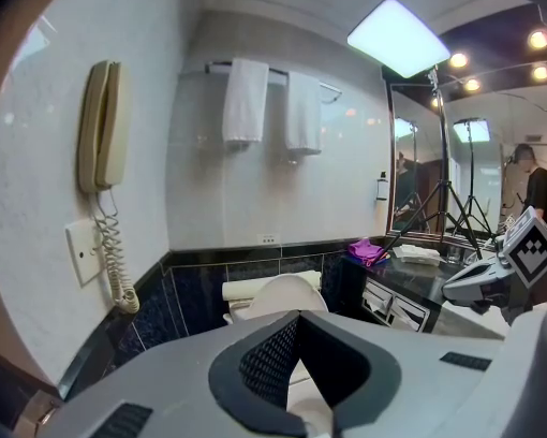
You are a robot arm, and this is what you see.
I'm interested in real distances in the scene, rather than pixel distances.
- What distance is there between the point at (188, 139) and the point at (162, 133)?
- Roughly 99 millimeters
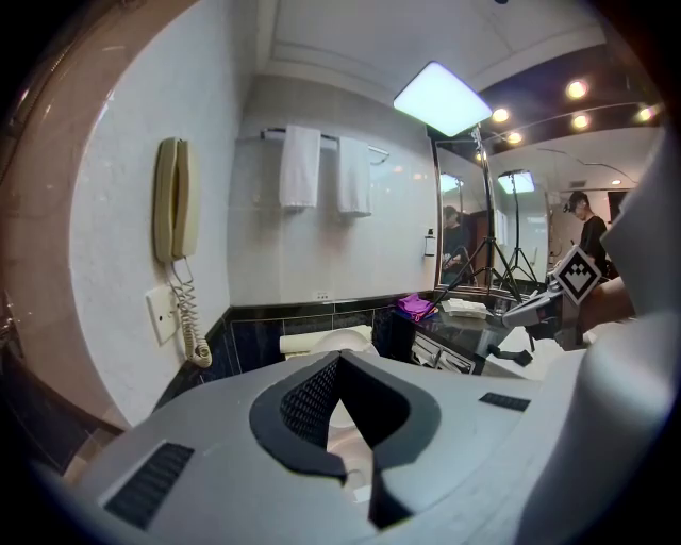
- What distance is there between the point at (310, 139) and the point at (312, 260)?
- Roughly 509 millimeters
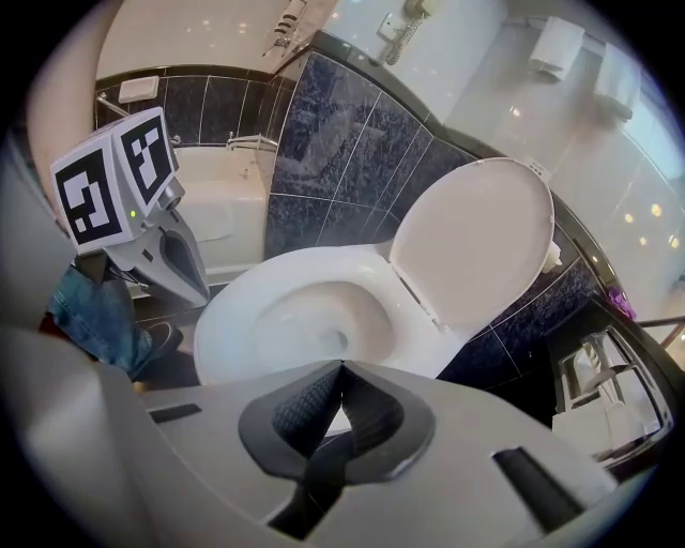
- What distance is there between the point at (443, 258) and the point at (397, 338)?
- Roughly 235 millimeters
